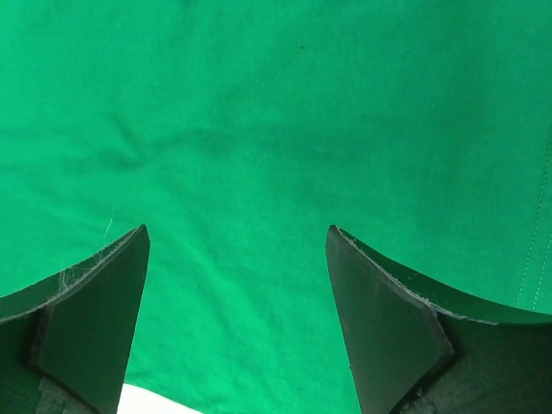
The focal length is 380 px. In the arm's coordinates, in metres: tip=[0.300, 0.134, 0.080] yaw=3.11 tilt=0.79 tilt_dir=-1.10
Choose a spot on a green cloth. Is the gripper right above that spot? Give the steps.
Green cloth: pixel (237, 102)
Going straight down, the gripper lands at: (289, 201)
Offset right in the image: about -0.030 m
Offset up in the image: about 0.054 m
Image right, in the arm's axes = (cos(yaw), sin(yaw)) = (cos(3.11), sin(3.11)) = (-1.000, 0.032)
Image up, in the arm's axes = (-sin(yaw), cos(yaw)) = (-0.032, -1.000)
Move = offset right * image right + offset up * image up = -0.030 * (-1.000, 0.032) + 0.054 * (-0.032, -1.000) = (0.028, -0.055) m
Target = tip + move = (0.300, 0.134) + (0.028, -0.055) = (0.328, 0.079) m
Length of the move = sqrt(0.028^2 + (-0.055)^2) = 0.062 m
Lined up (within 0.02 m)? 0.062 >= 0.02, so no
